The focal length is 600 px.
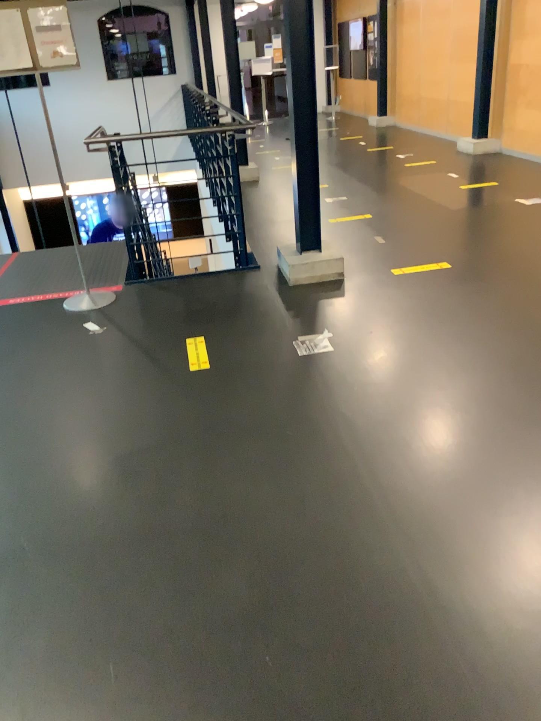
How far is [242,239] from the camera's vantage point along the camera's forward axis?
14.6 ft

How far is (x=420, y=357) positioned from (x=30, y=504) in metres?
1.85

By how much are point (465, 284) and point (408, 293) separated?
0.37 meters

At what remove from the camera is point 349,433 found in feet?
7.87

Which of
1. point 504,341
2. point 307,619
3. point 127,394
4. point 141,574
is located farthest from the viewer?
point 504,341

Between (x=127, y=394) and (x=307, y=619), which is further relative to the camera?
(x=127, y=394)

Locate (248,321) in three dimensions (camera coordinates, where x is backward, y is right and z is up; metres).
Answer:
(-3.51, -0.13, 0.19)

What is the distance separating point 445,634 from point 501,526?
47 cm

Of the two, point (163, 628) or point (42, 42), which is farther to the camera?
point (42, 42)

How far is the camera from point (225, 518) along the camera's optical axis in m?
2.02

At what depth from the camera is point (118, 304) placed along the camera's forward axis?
13.0 feet

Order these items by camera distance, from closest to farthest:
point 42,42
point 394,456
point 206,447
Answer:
point 394,456 < point 206,447 < point 42,42

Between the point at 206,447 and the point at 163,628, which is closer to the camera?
the point at 163,628

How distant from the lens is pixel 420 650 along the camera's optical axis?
4.96ft

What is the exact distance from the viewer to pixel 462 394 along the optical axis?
8.51 feet

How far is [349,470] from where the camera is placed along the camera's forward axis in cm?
219

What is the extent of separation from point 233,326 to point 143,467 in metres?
1.32

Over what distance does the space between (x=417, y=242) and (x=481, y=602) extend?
3465 millimetres

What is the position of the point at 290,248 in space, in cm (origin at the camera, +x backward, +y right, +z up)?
(-460, 16, 81)

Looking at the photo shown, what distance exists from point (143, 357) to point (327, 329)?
101 centimetres

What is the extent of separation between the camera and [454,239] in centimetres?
462

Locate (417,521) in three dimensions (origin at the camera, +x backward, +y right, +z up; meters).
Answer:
(-1.93, 0.48, -0.54)

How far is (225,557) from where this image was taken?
6.08 ft
